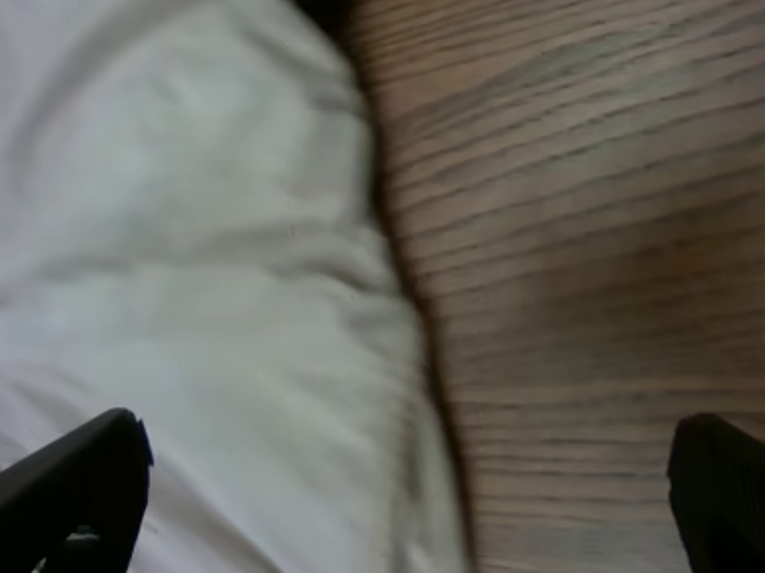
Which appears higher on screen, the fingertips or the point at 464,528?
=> the fingertips
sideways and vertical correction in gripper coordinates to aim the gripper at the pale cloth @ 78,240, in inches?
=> 6 inches to the left / 3 inches down
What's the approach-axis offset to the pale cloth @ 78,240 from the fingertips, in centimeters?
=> 20 centimeters
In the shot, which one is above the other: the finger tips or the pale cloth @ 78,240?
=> the pale cloth @ 78,240
